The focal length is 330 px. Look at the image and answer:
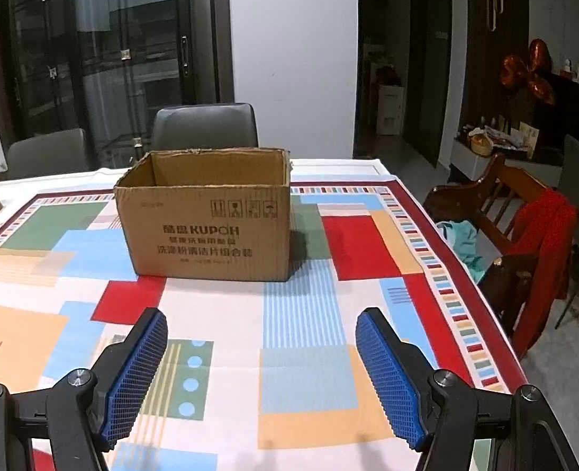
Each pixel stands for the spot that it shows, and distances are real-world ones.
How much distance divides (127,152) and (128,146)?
4.3 cm

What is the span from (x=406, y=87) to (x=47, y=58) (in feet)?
11.001

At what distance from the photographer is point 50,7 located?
1126 mm

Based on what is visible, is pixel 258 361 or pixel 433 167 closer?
pixel 258 361

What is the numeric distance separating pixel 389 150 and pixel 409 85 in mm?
803

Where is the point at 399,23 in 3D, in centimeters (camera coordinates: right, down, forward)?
(130.4, -236.6, 299.3)

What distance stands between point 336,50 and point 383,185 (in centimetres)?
94.9

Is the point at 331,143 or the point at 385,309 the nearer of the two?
the point at 385,309

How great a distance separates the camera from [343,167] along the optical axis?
0.833m

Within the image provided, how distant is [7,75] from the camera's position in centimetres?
126.3

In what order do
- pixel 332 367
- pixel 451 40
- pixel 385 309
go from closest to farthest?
pixel 332 367 < pixel 385 309 < pixel 451 40

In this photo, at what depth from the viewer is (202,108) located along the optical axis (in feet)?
3.462

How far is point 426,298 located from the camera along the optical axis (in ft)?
1.421

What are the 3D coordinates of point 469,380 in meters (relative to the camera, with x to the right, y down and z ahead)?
(0.214, 0.170, 0.314)

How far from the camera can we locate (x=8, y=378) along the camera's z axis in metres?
0.271

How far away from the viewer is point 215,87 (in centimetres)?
147.7

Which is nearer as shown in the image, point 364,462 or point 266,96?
point 364,462

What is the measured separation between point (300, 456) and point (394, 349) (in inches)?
9.40

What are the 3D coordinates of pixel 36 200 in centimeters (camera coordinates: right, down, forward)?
(-68.2, -8.9, 68.7)

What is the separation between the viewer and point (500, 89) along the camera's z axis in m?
2.047

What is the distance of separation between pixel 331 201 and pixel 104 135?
5.154 feet

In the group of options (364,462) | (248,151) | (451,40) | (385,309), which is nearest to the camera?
(364,462)

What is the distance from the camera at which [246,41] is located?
1.294 metres
